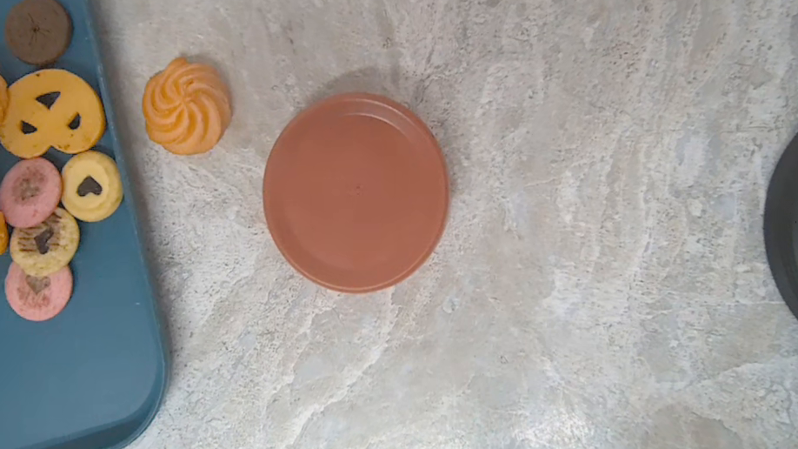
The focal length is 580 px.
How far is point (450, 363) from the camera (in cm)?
26.7
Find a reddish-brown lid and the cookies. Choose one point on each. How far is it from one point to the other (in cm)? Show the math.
Reddish-brown lid: at (356, 191), depth ≈ 25.5 cm
Cookies: at (9, 143), depth ≈ 26.9 cm
Offset across the image ≈ 16.1 cm
Depth offset = 26.9 − 25.5 = 1.4 cm
Total distance = √(offset across the image² + depth offset²) = √(16.1² + 1.4²) = 16.2 cm
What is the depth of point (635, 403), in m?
0.261
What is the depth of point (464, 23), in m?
0.272
